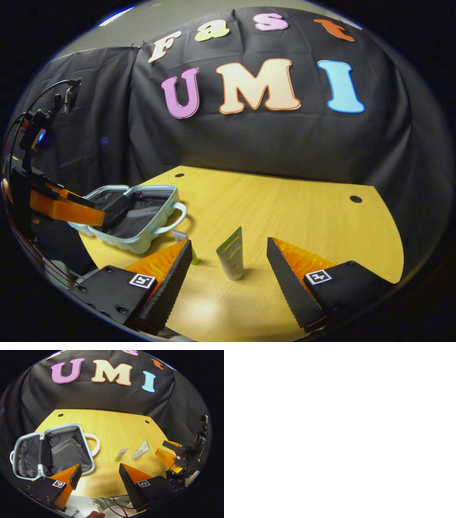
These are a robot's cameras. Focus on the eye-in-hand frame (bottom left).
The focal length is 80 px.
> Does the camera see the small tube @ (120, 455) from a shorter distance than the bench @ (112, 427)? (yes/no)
yes
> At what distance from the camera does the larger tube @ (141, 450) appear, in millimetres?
312 millimetres
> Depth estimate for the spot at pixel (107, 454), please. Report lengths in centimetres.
37.3 centimetres
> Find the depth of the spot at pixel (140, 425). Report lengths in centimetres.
65.0 centimetres
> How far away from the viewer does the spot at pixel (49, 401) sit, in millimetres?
479 millimetres
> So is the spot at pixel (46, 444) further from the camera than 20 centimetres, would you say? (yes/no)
yes
